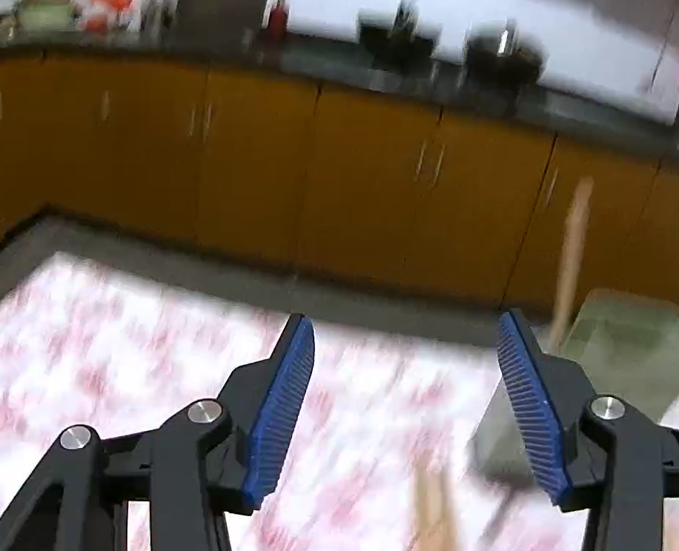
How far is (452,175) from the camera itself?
137.6 centimetres

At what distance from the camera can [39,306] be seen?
0.403 m

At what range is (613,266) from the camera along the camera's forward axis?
1449 mm

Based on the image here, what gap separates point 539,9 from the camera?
4.986 ft

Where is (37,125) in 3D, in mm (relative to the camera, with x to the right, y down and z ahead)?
(-1217, -520, 1447)

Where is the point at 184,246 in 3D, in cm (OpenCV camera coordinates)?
(-58.6, -9.2, 165.6)

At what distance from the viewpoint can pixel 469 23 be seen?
1.599 metres

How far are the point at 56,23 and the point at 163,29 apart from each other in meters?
0.557

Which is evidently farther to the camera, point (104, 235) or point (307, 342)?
point (104, 235)

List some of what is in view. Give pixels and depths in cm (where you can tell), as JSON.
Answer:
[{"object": "holder", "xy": [620, 352]}, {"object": "bench", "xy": [38, 392], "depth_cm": 31.7}]

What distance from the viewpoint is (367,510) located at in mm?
298

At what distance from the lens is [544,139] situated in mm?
1274

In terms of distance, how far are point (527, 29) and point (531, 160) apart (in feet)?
2.357

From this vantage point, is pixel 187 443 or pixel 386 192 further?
pixel 386 192

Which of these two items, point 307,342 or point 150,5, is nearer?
point 307,342

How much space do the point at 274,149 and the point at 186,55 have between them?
0.434 metres

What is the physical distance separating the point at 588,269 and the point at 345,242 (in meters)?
0.875

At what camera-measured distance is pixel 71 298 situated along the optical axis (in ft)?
1.396
